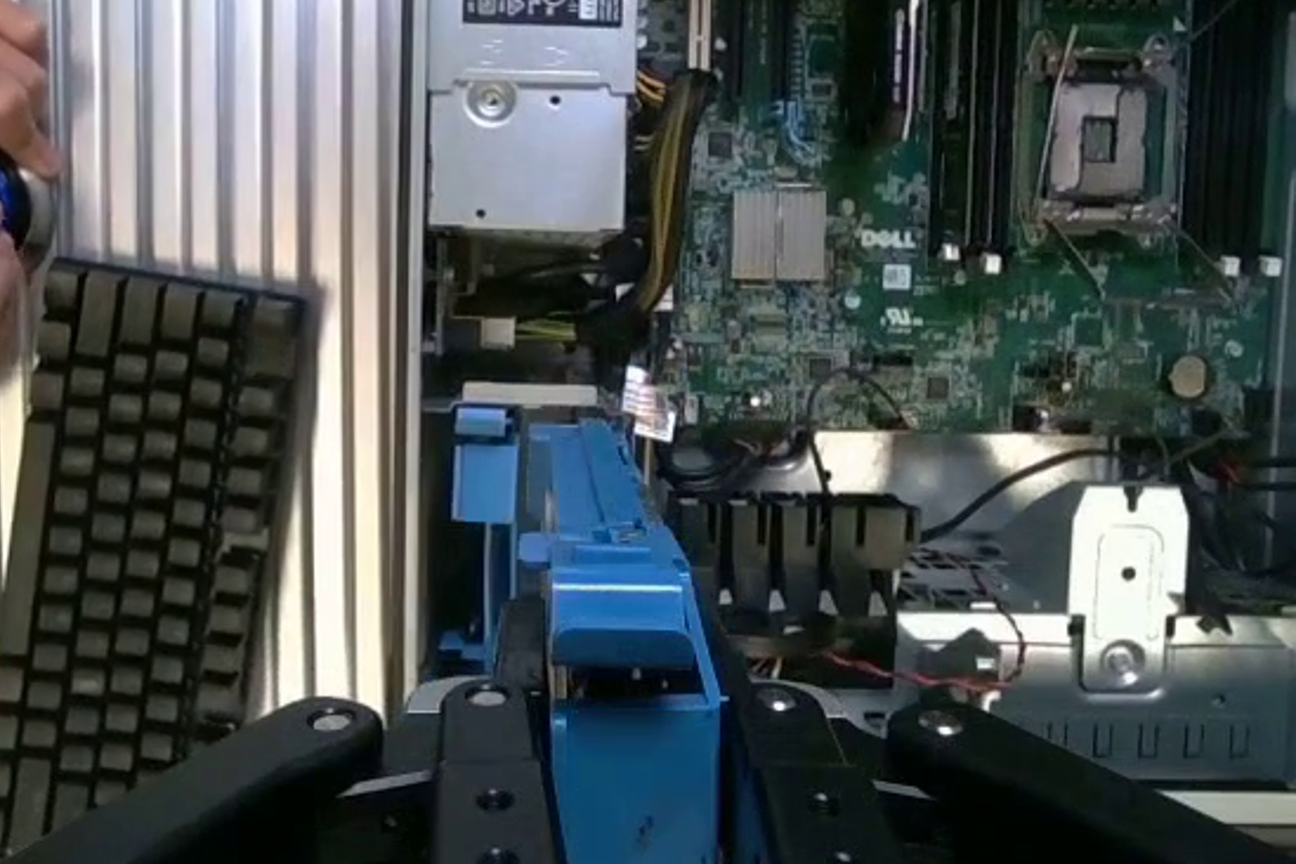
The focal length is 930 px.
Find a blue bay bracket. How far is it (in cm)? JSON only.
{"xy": [638, 756], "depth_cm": 11.4}
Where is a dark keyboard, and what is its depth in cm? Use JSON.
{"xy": [154, 444], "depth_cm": 43.5}
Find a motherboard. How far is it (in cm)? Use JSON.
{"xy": [990, 185], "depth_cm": 43.8}
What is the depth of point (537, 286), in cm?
39.7
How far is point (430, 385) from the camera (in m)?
0.331
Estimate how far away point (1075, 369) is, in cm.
44.0
